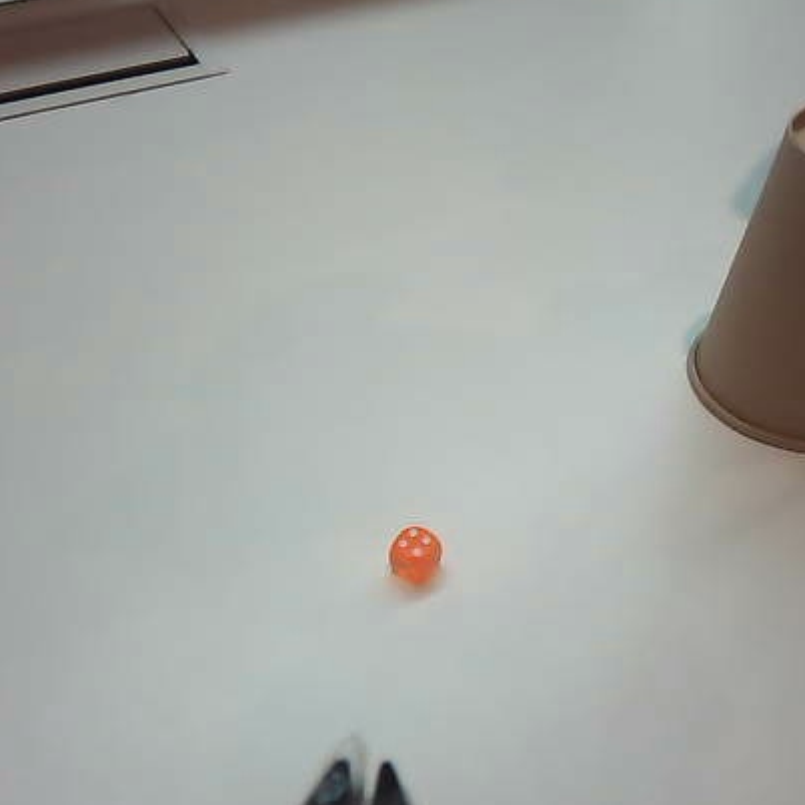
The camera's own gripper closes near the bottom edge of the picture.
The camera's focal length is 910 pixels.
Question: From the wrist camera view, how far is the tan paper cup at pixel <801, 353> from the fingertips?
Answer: 22.9 centimeters

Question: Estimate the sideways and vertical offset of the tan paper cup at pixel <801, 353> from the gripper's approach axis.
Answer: right 11.7 centimeters, down 3.5 centimeters

